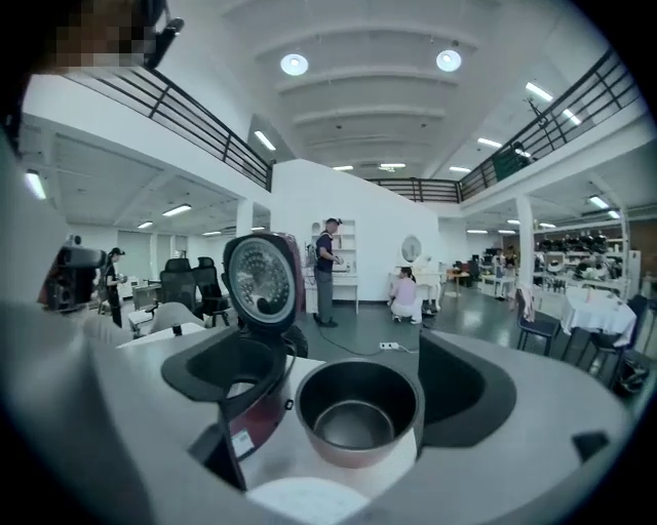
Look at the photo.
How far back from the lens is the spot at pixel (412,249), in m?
About 3.1 m.
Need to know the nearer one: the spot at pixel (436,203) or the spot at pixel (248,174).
The spot at pixel (248,174).
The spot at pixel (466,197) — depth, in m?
About 3.8 m.
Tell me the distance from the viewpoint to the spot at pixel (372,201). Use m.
About 3.2 m.
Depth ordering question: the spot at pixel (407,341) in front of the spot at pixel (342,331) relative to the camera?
Yes.
